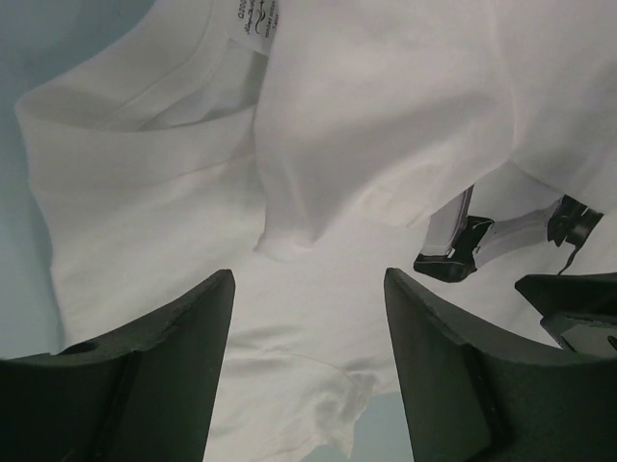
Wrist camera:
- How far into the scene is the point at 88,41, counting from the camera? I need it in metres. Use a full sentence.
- Measured from the camera, the point at 88,41 is 0.134 metres away.
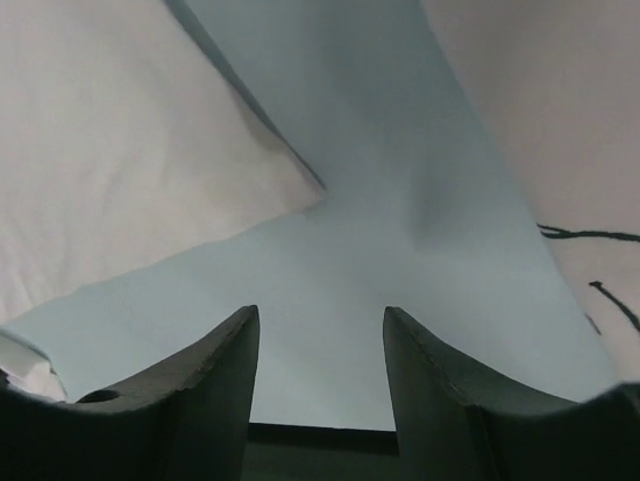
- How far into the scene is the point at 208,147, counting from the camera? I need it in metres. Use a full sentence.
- Measured from the camera, the point at 208,147 is 0.190 metres away.
